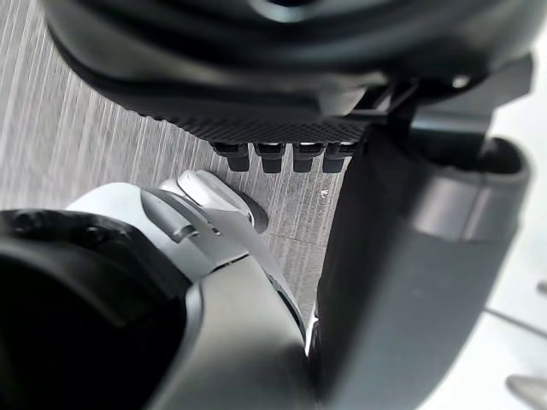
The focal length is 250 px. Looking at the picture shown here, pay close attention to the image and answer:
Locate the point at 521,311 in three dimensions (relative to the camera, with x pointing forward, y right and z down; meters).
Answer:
(0.176, 0.165, 0.066)

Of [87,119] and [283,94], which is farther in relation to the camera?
[87,119]

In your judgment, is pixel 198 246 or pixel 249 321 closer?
pixel 249 321

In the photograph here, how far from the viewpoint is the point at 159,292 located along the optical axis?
66mm

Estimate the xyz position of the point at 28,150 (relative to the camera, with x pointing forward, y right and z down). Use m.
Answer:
(0.533, -0.551, -0.144)

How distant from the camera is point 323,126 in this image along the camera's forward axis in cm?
7.0

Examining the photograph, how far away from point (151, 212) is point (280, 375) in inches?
2.82

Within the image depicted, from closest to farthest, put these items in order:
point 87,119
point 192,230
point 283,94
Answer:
point 283,94
point 192,230
point 87,119

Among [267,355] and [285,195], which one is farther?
[285,195]

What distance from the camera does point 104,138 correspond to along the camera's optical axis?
552 mm

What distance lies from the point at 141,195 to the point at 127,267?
43 millimetres

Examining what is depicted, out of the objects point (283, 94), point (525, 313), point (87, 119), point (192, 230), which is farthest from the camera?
point (87, 119)

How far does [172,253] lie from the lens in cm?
8.3

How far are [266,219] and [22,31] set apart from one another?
0.66 m

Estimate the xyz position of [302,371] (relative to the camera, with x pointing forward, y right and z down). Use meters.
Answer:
(0.069, 0.005, 0.042)

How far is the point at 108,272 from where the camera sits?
62 mm

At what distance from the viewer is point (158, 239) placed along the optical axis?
0.09m

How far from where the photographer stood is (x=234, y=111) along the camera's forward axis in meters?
0.06

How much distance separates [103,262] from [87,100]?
26.22 inches

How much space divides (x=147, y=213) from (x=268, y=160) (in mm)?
64

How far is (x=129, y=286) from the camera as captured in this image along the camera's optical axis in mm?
63

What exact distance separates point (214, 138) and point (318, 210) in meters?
0.55

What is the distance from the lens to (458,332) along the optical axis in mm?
50
